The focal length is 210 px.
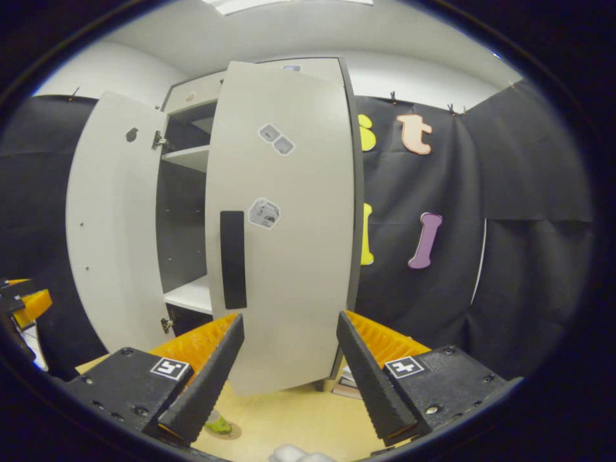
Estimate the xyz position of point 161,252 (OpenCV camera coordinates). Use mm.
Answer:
(-381, 63, 436)

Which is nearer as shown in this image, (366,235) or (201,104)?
(201,104)

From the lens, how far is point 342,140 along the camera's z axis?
0.36m

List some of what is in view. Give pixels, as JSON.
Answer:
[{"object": "long black handle", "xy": [233, 260]}]

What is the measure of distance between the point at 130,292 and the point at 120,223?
0.585 ft

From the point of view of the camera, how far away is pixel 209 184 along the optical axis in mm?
258

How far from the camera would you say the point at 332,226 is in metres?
0.37

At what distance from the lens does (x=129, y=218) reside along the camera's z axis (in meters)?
0.32

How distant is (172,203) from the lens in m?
0.48

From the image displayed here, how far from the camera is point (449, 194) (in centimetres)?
85.3

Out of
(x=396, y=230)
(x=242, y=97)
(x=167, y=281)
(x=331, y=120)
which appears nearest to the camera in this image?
(x=242, y=97)

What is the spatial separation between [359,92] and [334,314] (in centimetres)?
121.5

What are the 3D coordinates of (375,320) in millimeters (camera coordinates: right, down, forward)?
(365, 519, 936)

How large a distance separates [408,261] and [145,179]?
3.521ft

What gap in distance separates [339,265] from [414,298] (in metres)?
0.78

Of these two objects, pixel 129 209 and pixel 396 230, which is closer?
pixel 129 209

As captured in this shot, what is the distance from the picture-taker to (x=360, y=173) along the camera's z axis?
0.38 m

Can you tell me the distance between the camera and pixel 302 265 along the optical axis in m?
0.35
